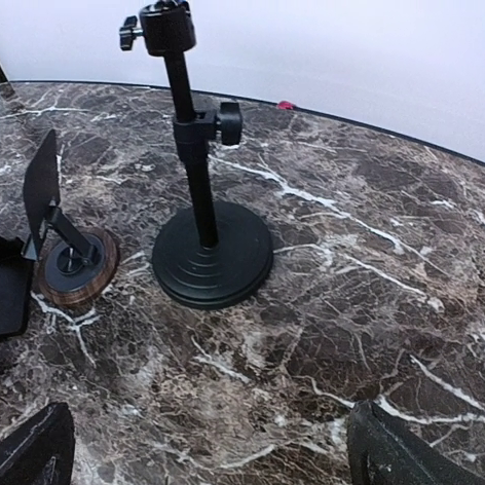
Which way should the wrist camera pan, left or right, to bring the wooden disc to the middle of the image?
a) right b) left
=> b
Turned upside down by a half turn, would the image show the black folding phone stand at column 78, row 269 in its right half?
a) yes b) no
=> a
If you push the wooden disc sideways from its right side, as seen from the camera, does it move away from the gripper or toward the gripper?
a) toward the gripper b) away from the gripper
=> b
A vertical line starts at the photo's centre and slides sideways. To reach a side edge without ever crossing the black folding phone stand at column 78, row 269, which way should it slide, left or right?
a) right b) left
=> a
